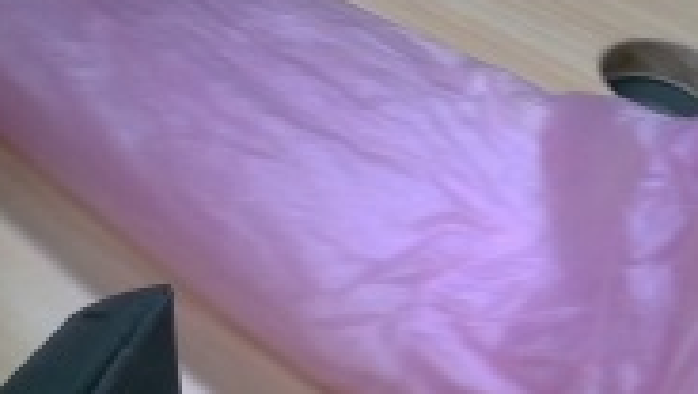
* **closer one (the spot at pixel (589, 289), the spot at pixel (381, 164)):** the spot at pixel (589, 289)
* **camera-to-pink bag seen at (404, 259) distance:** 19.2 cm
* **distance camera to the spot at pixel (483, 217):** 20.3 cm
